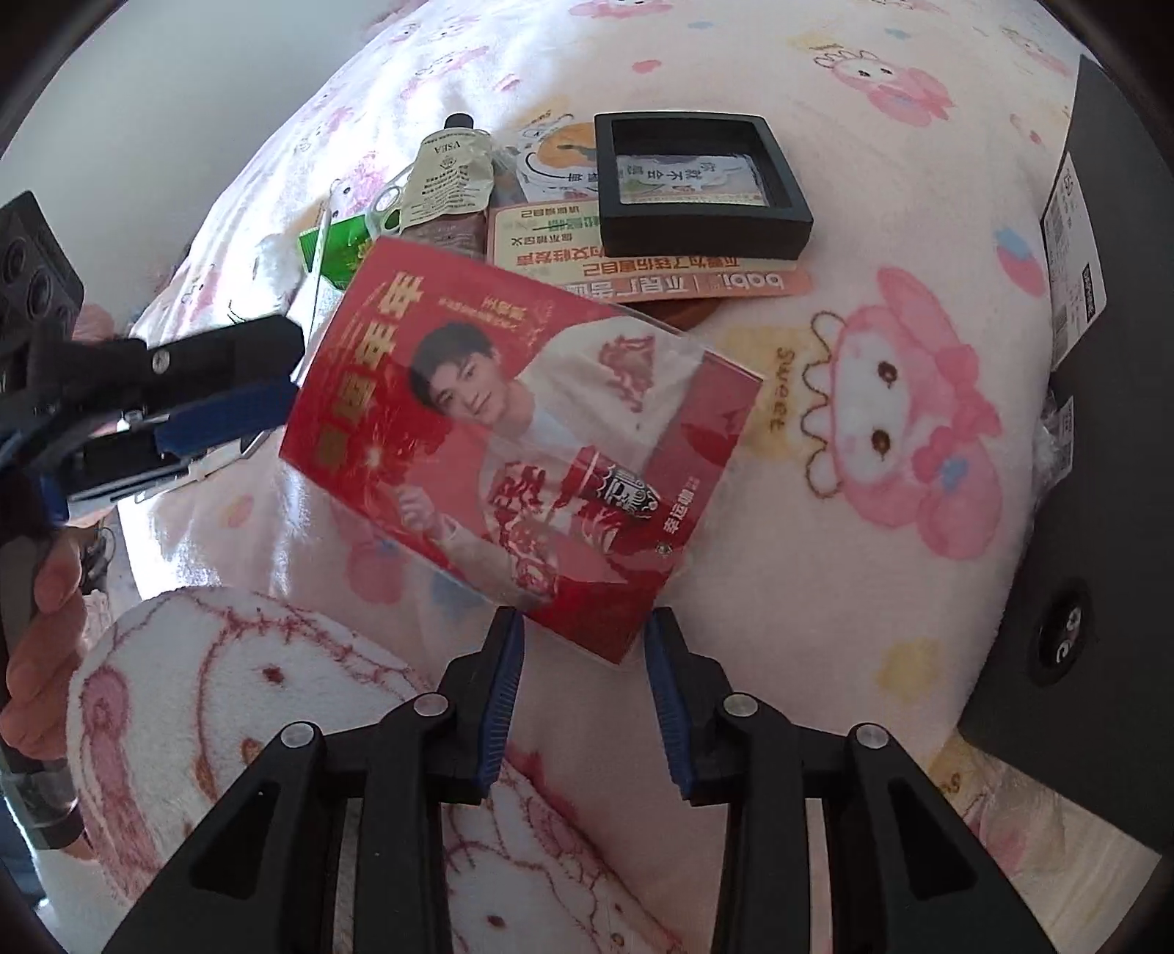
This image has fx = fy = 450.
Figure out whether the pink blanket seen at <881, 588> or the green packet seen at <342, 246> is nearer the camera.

The pink blanket, by the look of it.

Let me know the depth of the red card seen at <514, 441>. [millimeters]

Approximately 114 mm.

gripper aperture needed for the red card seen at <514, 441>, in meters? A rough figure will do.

0.08 m

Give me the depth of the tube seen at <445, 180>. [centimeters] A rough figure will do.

That's 14 cm.

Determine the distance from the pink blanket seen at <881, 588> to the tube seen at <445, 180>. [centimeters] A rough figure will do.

About 20 cm, straight-line.

